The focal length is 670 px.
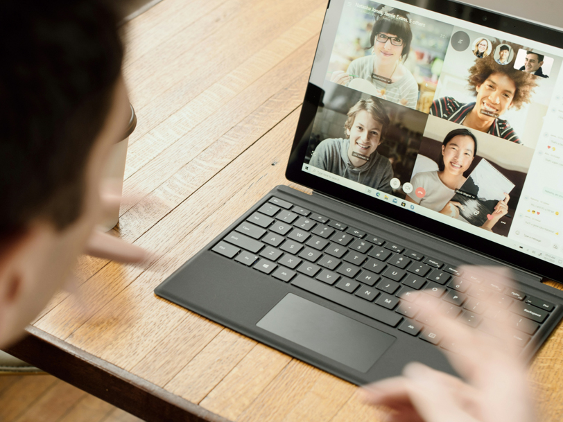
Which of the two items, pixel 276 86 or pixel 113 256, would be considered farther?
pixel 276 86

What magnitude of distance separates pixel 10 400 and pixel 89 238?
5.25 ft

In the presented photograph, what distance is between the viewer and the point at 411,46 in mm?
916

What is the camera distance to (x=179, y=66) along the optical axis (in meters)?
1.29

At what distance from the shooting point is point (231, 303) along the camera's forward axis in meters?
0.82

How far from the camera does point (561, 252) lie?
33.8 inches

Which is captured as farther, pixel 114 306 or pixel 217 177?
pixel 217 177

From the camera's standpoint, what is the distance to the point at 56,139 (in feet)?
1.00

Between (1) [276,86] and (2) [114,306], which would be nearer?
(2) [114,306]

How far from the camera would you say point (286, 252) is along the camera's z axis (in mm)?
897

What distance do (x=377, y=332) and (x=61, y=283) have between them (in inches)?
18.9

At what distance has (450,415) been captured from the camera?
1.88 ft

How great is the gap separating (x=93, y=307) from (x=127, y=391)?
0.12m

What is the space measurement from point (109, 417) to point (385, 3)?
134 cm

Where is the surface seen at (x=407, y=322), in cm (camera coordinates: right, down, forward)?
(15, 13, 81)

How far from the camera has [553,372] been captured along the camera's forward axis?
0.77m

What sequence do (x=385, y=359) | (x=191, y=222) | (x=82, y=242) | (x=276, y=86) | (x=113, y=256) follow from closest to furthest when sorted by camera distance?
1. (x=82, y=242)
2. (x=113, y=256)
3. (x=385, y=359)
4. (x=191, y=222)
5. (x=276, y=86)

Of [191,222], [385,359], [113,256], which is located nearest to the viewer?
[113,256]

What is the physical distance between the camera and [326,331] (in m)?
0.79

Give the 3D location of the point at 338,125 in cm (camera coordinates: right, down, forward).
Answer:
(8, -12, 96)

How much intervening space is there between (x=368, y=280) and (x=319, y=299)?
0.07 metres

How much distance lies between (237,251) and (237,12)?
0.76 meters

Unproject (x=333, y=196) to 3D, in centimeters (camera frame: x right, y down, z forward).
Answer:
(8, -2, 99)
